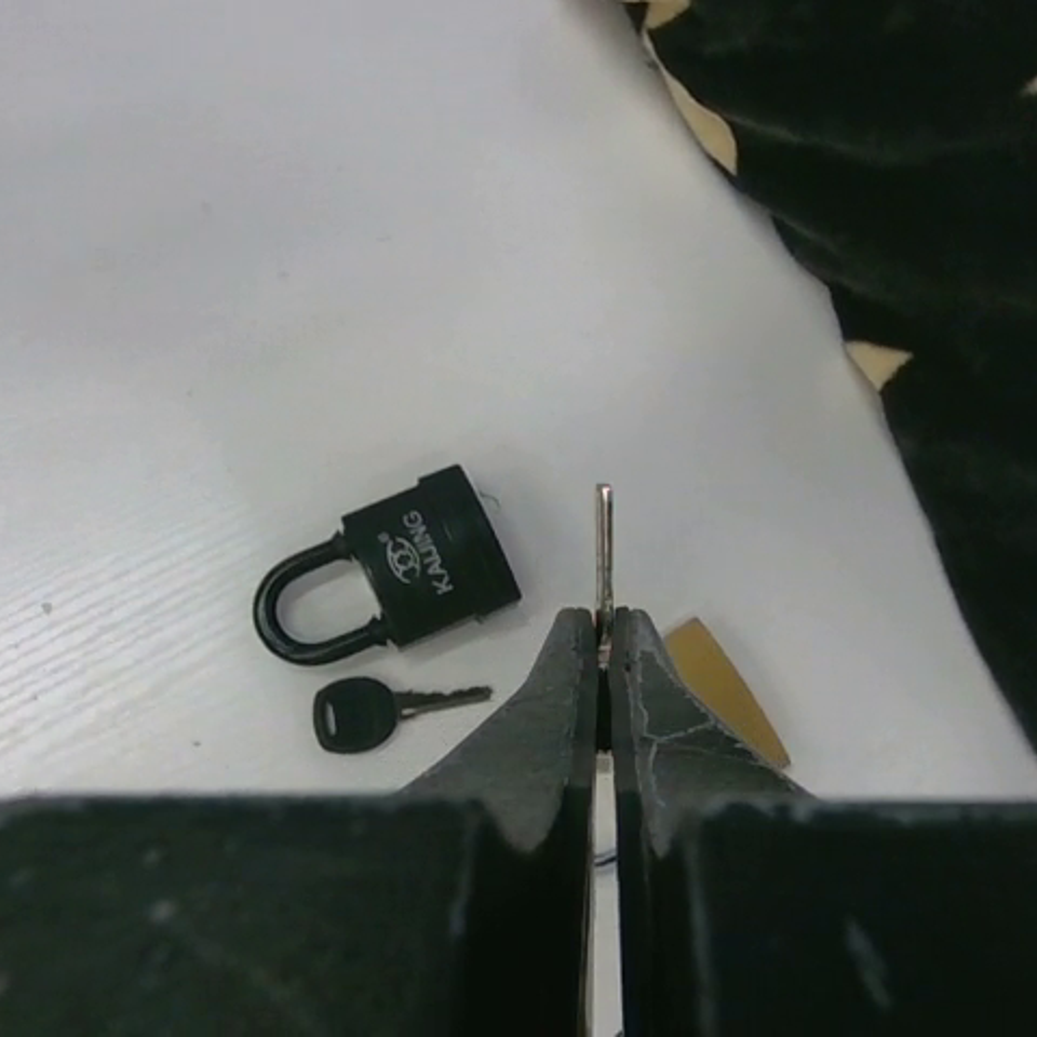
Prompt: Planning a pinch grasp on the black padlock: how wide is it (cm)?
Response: 5.1

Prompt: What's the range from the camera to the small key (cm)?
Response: 32.8

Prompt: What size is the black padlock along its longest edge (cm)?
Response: 8.9

